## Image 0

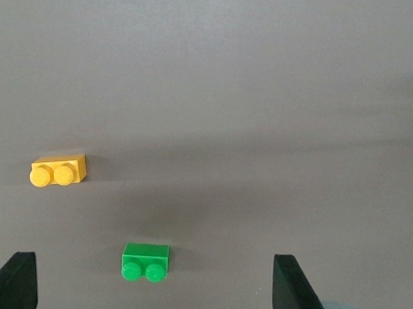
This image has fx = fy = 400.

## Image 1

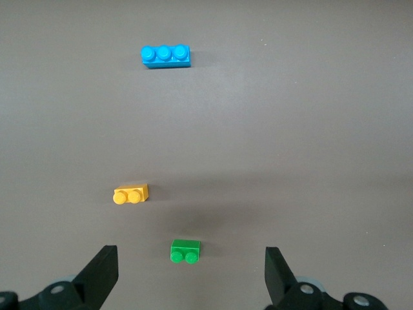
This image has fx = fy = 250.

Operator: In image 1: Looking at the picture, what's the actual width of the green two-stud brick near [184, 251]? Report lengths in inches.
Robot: 2.5 inches
